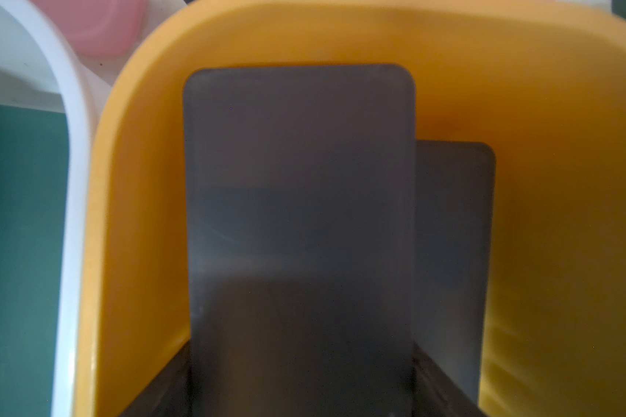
Prompt: Quick sanity check: is the pink case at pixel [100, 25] closer than 0.28 m to the end effector tips? True or false?
Response: true

